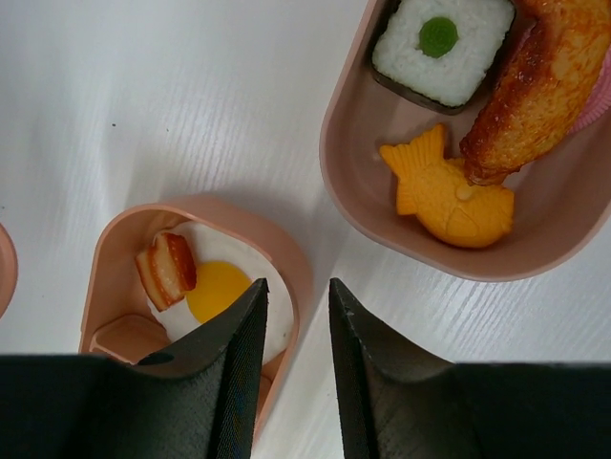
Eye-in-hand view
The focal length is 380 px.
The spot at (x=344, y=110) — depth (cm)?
Approximately 15.3 centimetres.
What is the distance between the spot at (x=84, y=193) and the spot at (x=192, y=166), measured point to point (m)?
Approximately 0.072 metres.
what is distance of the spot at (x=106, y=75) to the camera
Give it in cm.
Approximately 19.4 centimetres.
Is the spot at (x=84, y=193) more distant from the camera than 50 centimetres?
No.
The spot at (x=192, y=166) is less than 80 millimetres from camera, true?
No.
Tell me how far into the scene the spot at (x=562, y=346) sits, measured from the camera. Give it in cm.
Approximately 17.9 centimetres.
